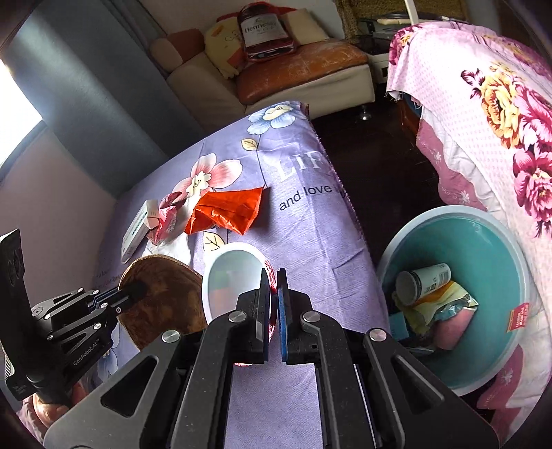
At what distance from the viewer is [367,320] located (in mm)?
151

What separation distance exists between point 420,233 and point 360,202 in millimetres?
608

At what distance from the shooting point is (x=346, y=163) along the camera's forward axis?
92.7cm

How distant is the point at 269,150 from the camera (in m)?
0.321

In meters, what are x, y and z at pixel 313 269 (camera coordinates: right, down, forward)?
(0.038, 0.045, 0.196)

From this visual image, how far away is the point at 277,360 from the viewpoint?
16.2 cm

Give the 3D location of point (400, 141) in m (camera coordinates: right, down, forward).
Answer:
(0.626, -0.399, 0.848)

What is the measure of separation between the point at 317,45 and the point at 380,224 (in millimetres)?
952

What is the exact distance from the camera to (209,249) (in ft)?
0.868

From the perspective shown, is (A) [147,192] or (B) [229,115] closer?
(A) [147,192]

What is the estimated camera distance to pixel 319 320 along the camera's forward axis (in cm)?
7.5

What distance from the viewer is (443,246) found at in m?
0.256

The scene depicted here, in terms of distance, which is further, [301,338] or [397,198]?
[397,198]

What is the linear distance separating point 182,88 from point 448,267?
3.507ft

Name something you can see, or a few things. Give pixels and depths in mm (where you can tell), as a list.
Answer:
- white plastic cup (231, 276): 129 mm
- sofa (293, 73): 756 mm
- teal trash bin (490, 276)

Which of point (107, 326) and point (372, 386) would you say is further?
point (107, 326)

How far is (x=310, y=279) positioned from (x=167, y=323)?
0.495 feet

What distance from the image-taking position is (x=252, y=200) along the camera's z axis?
0.265 metres
